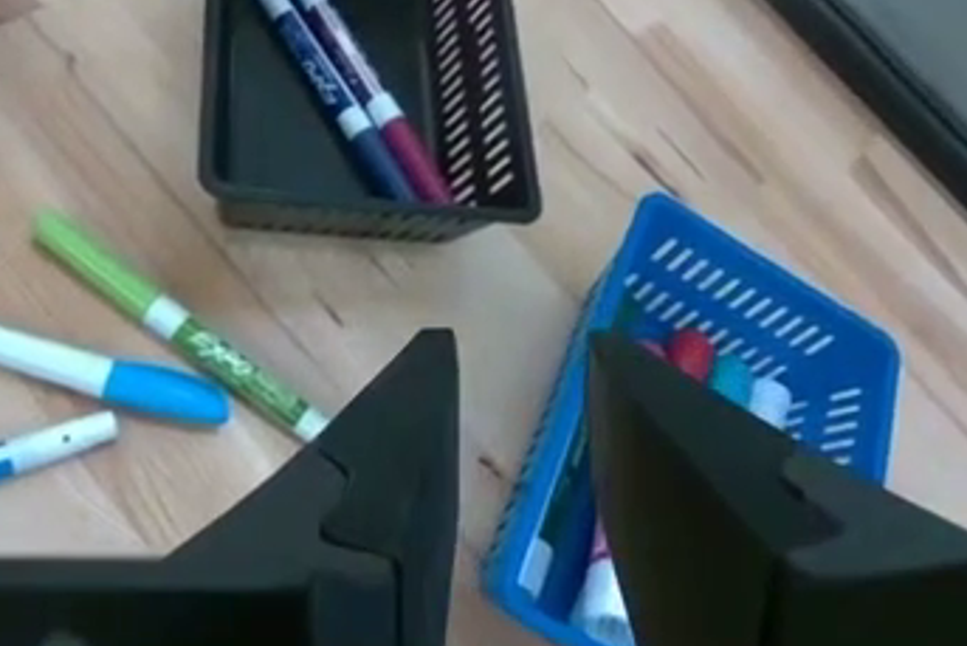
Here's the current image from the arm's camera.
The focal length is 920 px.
Seen from the wrist camera, should the robot steer its gripper right or left to approach the blue-capped white marker at (x=133, y=385)?
left
Which half of the photo would you search to find the part of the blue tray at (x=692, y=280), left or right?
right
